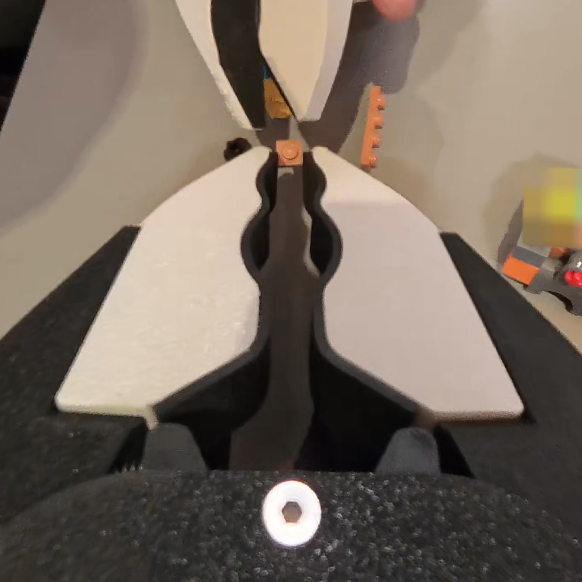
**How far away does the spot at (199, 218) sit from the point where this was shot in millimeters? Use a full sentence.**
The camera is separated from the spot at (199, 218) by 97 mm.

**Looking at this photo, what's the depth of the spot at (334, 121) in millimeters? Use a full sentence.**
The z-distance from the camera to the spot at (334, 121) is 172 mm.

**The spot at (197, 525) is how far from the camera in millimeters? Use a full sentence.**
The camera sees the spot at (197, 525) at a depth of 56 mm.

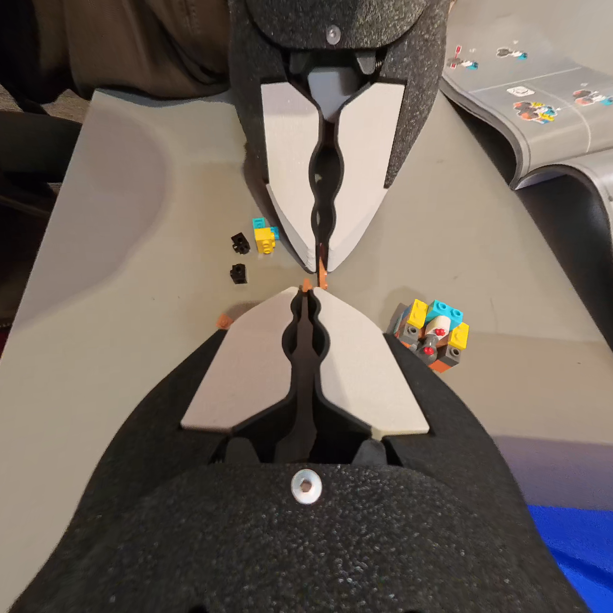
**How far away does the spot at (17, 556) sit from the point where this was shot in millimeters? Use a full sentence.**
The camera is separated from the spot at (17, 556) by 119 mm.

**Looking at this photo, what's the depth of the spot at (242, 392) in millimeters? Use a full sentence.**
The z-distance from the camera to the spot at (242, 392) is 72 mm.

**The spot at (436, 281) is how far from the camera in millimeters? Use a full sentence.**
The camera sees the spot at (436, 281) at a depth of 171 mm.

